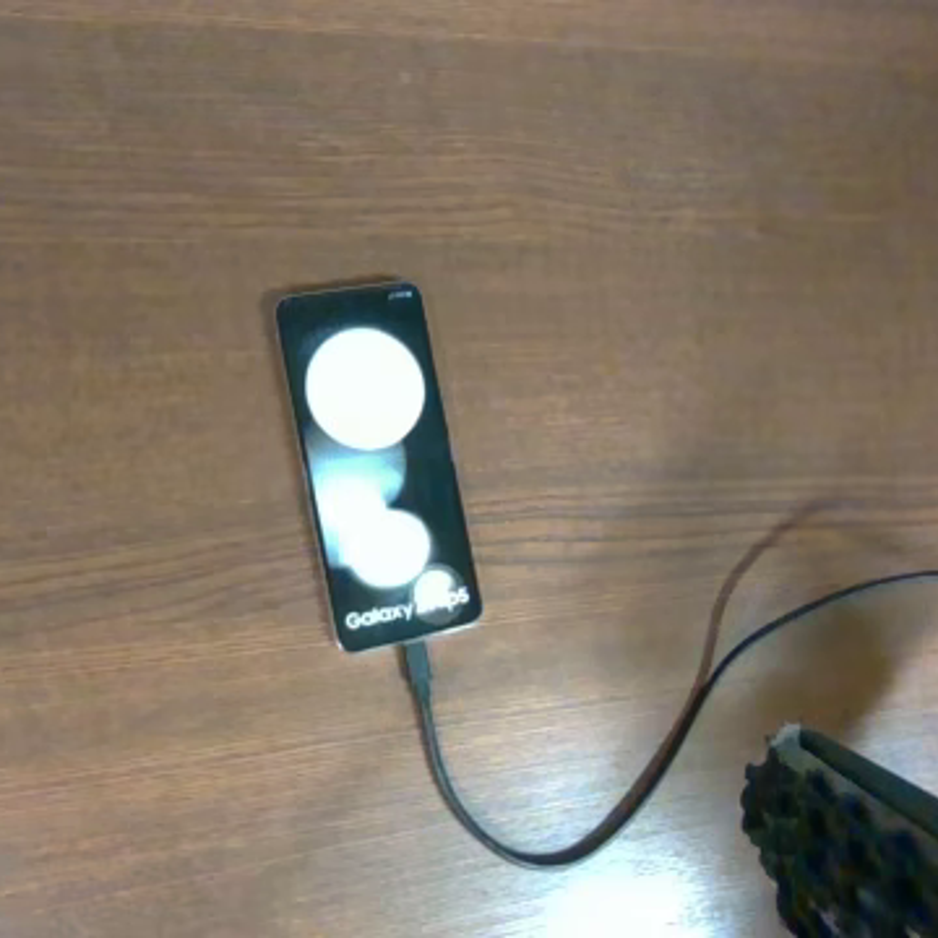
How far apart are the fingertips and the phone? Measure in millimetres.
305 mm
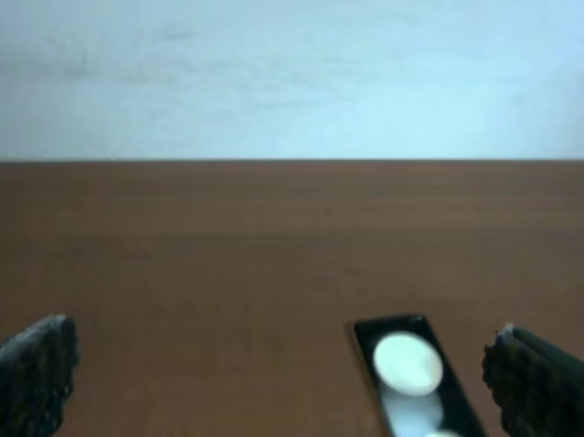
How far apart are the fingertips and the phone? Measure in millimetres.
306 mm
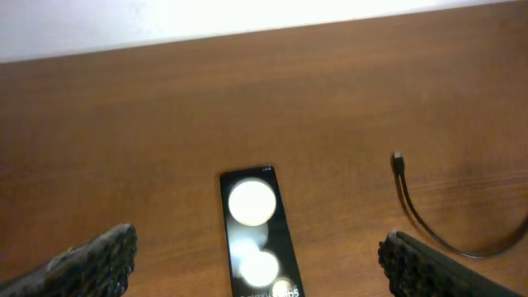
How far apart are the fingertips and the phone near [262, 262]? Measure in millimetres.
211 mm
